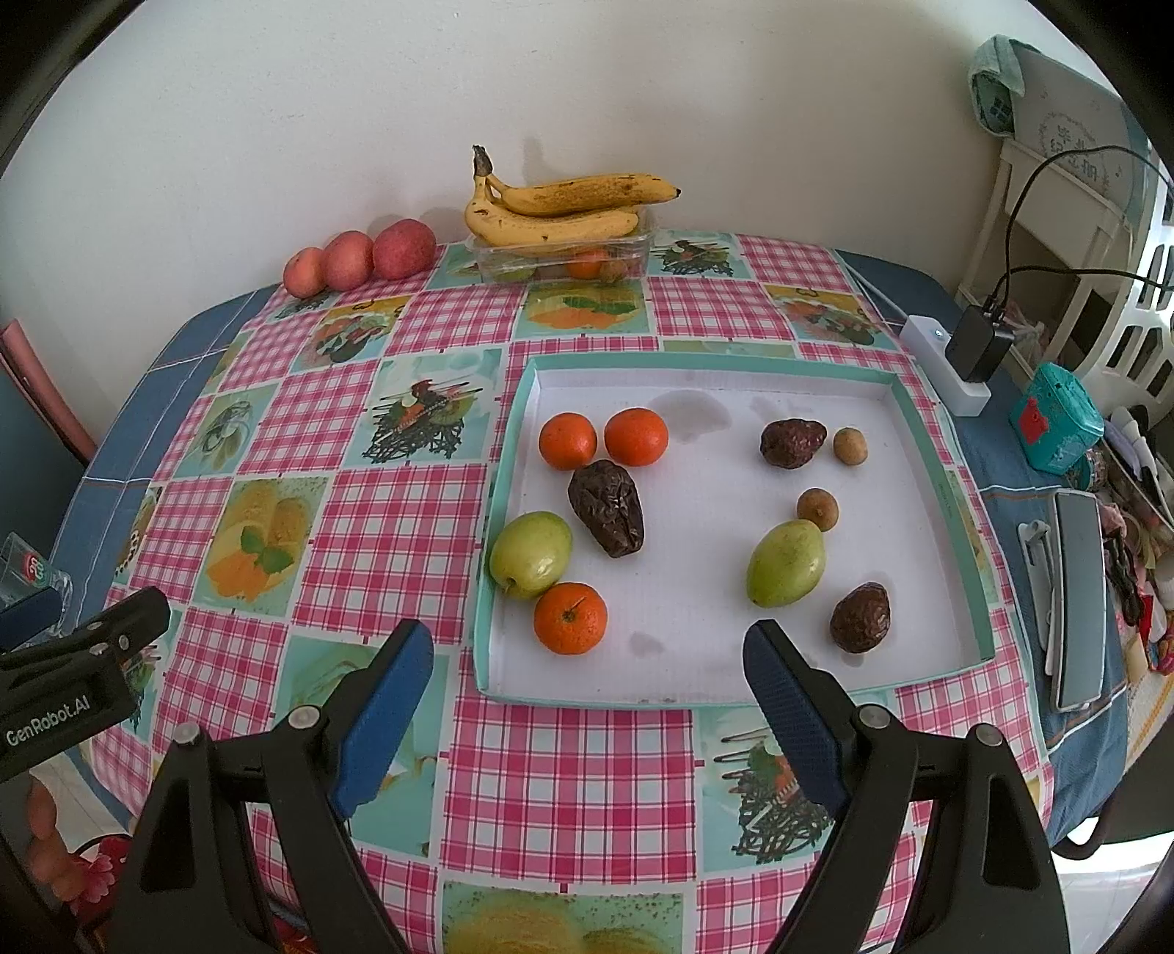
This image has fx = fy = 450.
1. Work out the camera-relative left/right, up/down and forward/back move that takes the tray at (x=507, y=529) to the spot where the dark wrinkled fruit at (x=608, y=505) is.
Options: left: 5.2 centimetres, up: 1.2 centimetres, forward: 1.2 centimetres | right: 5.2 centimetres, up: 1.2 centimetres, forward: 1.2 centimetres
right: 5.2 centimetres, up: 1.2 centimetres, forward: 1.2 centimetres
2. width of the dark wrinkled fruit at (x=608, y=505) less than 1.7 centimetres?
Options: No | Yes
No
